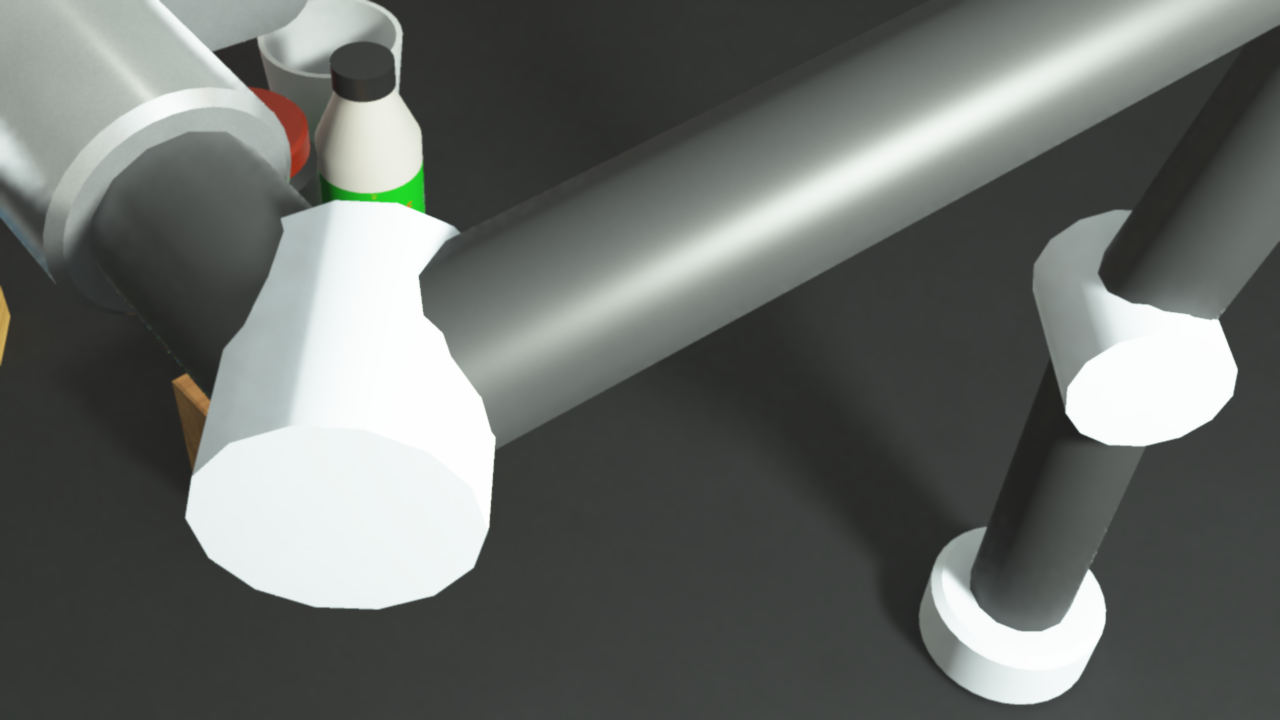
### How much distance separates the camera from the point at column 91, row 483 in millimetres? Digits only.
716

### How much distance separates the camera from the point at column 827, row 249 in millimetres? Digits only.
333

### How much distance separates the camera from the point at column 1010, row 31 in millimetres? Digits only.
341

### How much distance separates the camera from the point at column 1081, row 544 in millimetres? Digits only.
607

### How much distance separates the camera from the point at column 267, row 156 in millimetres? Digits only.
357

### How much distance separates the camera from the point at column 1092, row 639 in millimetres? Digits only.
652

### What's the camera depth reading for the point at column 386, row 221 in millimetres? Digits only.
315

